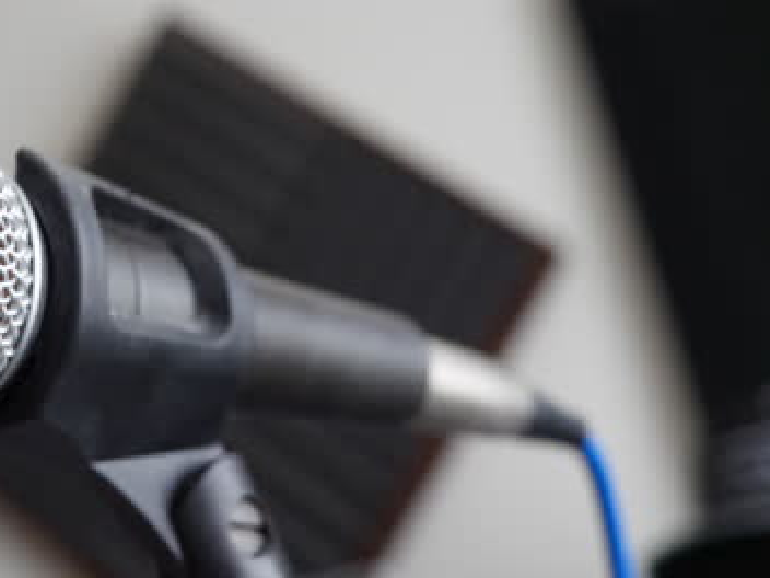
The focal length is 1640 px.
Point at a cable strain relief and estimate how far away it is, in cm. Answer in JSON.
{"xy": [556, 423], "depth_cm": 43.5}
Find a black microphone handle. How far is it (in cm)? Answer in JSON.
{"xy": [324, 349], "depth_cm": 36.5}
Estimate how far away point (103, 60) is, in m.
0.61
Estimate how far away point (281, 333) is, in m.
0.36
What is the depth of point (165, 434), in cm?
34.4
